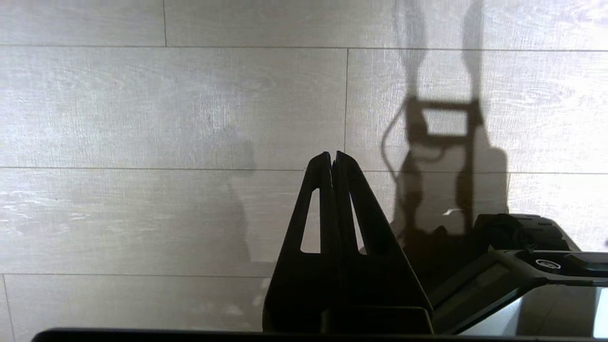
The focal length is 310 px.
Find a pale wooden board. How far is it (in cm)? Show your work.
Location: (108, 107)
Endpoints: (172, 168), (173, 48)
Size in pixels = √((173 − 172)² + (168 − 48)²) = 120 px
Physical size ≈ 19.1 cm
Distance from the camera = focal length × physical size / size in pixels = 310 × 19.1 / 120 = 49.3 cm
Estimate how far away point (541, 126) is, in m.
0.501
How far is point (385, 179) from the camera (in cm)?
52.1
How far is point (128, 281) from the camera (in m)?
0.563
